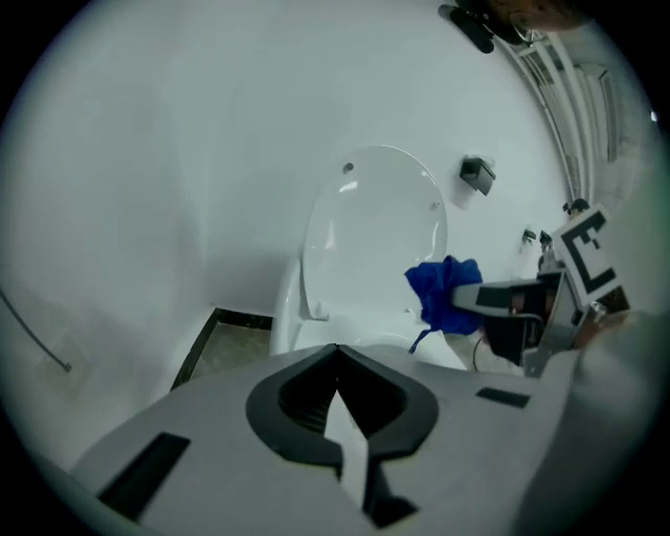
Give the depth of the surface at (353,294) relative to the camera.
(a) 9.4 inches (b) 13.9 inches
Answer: b
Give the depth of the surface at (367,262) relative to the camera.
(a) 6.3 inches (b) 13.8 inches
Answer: b
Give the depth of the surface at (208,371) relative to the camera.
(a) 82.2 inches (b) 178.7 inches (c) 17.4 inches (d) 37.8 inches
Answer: c
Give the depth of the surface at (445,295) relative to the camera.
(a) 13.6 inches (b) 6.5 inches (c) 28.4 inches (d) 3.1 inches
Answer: b
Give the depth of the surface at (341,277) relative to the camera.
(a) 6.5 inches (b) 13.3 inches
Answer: b
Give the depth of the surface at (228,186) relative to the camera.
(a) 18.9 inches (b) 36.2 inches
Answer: a
